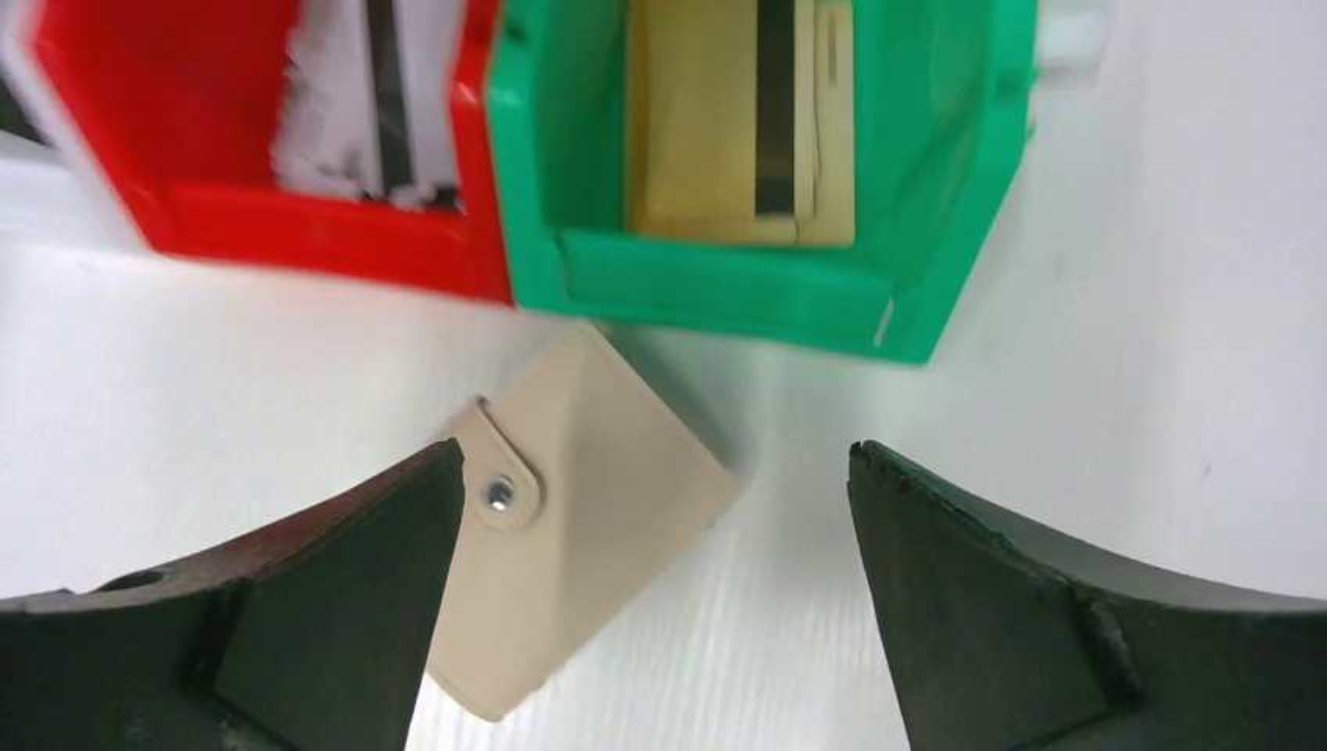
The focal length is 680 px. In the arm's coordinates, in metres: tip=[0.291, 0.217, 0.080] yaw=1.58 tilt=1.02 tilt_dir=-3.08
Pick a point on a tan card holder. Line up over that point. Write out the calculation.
Tan card holder: pixel (596, 484)
Where the gripper would land: (671, 456)
Offset right in the image ≈ -0.022 m
Offset up in the image ≈ -0.008 m
Image right, in the arm's axes = (cos(yaw), sin(yaw)) = (cos(1.58), sin(1.58)) = (-0.009, 1.000)
Image up, in the arm's axes = (-sin(yaw), cos(yaw)) = (-1.000, -0.009)
Move = offset right * image right + offset up * image up = -0.022 * (-0.009, 1.000) + (-0.008) * (-1.000, -0.009) = (0.008, -0.022) m
Goal = tip + move = (0.291, 0.217) + (0.008, -0.022) = (0.299, 0.195) m
Distance to move = sqrt(0.008^2 + (-0.022)^2) = 0.023 m
Lined up before the move (within 0.02 m)? 0.023 >= 0.02, so no
